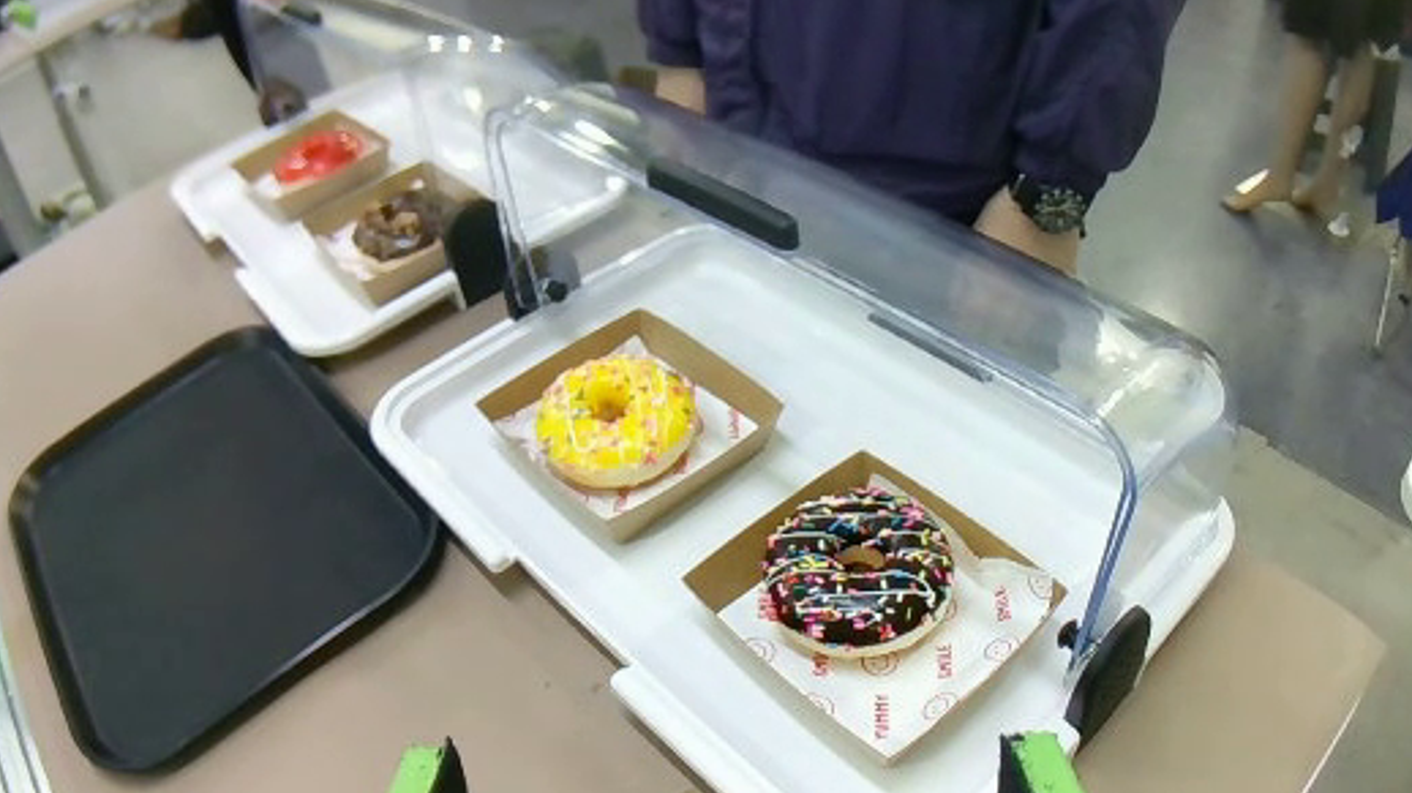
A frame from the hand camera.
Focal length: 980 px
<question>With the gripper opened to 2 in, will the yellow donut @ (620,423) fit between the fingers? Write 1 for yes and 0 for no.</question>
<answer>0</answer>
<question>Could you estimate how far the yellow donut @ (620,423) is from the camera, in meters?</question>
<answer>About 0.555 m.</answer>
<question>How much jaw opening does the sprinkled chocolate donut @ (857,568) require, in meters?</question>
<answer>About 0.090 m.</answer>
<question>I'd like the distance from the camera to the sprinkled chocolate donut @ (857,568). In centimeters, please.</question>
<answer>About 46.8 cm.</answer>
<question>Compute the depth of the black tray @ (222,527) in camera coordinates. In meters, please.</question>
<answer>About 0.558 m.</answer>
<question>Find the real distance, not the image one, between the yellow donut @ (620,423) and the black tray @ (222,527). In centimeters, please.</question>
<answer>About 27.6 cm.</answer>
